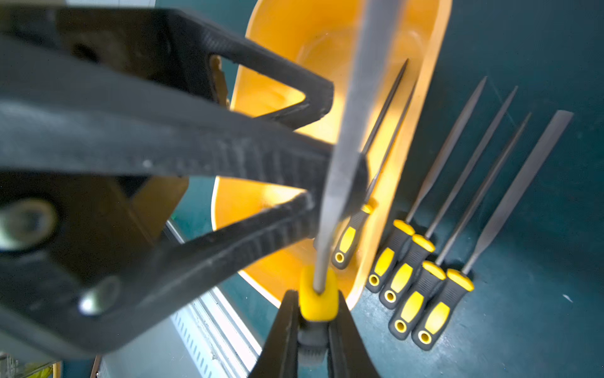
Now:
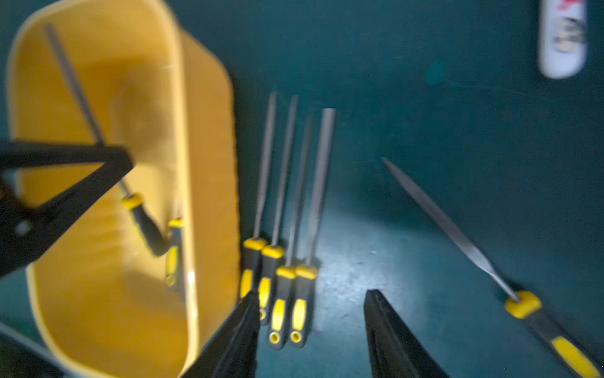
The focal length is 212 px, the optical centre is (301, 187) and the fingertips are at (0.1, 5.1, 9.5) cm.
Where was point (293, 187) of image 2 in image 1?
[472, 186]
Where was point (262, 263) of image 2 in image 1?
[409, 249]
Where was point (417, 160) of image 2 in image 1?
out of view
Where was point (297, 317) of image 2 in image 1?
[434, 319]
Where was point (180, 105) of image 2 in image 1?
[429, 72]
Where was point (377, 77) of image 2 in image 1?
out of view
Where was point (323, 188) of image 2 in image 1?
[518, 201]
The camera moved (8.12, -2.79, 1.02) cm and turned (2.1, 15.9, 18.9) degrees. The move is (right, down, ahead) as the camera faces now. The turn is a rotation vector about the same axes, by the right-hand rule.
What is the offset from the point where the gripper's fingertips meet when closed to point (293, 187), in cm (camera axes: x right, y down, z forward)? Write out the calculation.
Match in image 1: (472, 186)
Lens distortion: small
Corrected for the turn = (472, 186) rotated by (-2.1, -15.9, -18.9) degrees = (385, 155)
Parallax in x = 385 - 293 = 92 px
Pixels from centre = 385 - 301 = 84 px
Depth = (focal length * move right - pixels from centre * move ahead) / parallax = (212 * 8.12 - 84 * 1.02) / 92 = (1721.44 - 85.68) / 92 = 1635.76 / 92 = 17.8 cm
Right of the camera = (x - centre x) * depth / focal length = (293 - 301) * 17.8 / 212 = -0.7 cm
Down from the camera = (y - centre y) * depth / focal length = (187 - 187) * 17.8 / 212 = 0.0 cm
From the fingertips = (right, down, depth) - fingertips = (-0.7, 0.0, 17.8) - (0.1, 5.1, 9.5) = (-0.8, -5.1, 8.3) cm
Is that point where the fingertips would close? no
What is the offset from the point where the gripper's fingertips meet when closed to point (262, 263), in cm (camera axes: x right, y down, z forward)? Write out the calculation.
Match in image 1: (409, 249)
Lens distortion: small
Corrected for the turn = (409, 249) rotated by (-2.1, -15.9, -18.9) degrees = (358, 225)
Parallax in x = 358 - 262 = 96 px
Pixels from centre = 358 - 301 = 57 px
Depth = (focal length * move right - pixels from centre * move ahead) / parallax = (212 * 8.12 - 57 * 1.02) / 96 = (1721.44 - 58.14) / 96 = 1663.3 / 96 = 17.3 cm
Right of the camera ~ -3.3 cm
Down from the camera ~ 5.8 cm
From the fingertips = (right, down, depth) - fingertips = (-3.3, 5.8, 17.3) - (0.1, 5.1, 9.5) = (-3.4, 0.7, 7.8) cm
Is that point where the fingertips would close? no
